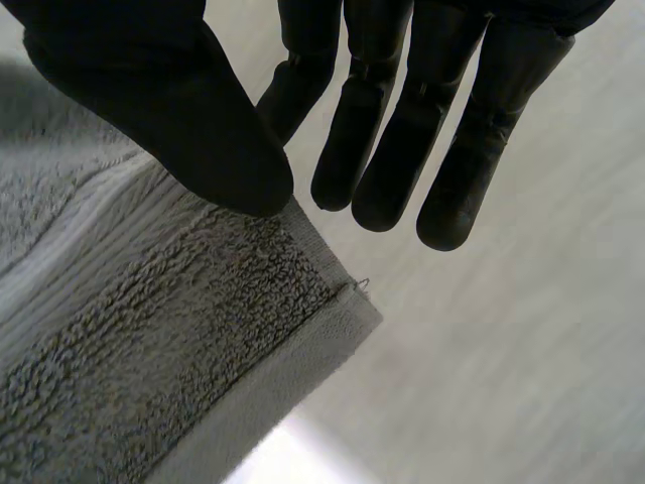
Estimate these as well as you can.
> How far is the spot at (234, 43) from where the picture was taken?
About 58.9 cm
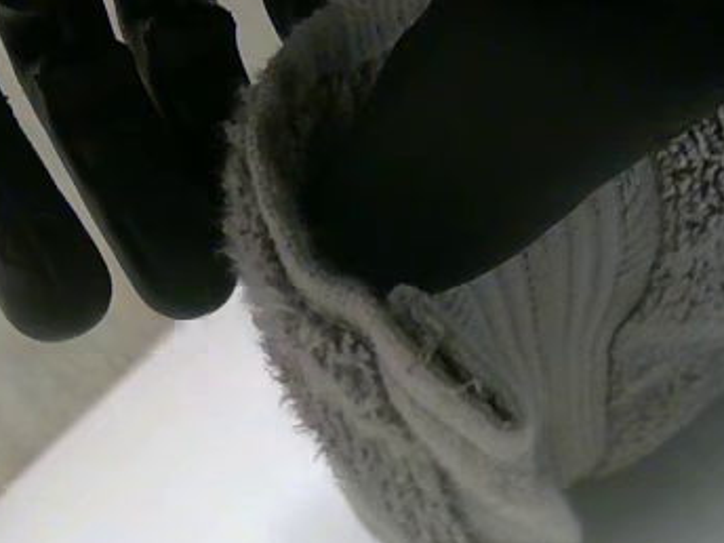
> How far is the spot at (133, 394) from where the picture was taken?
About 71.4 cm
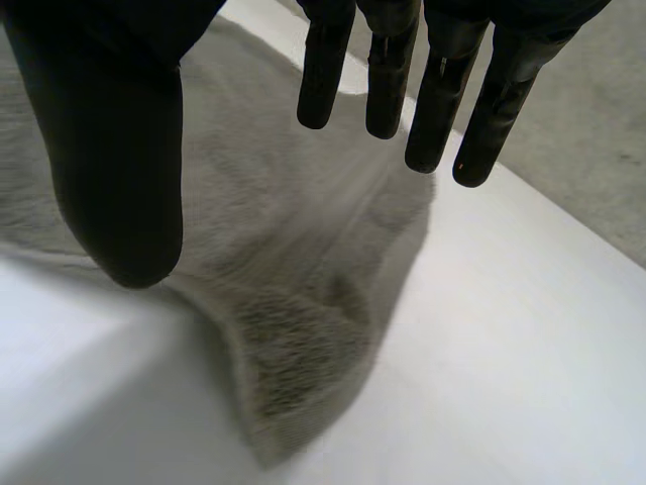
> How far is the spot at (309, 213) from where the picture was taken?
About 29.0 cm
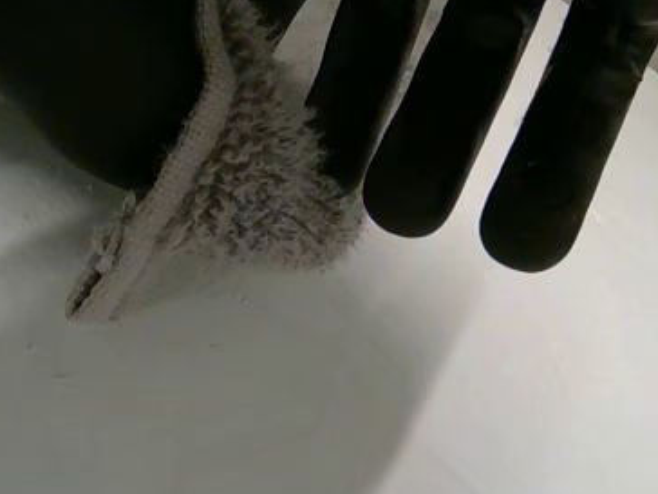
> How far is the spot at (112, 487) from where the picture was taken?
About 12.2 cm
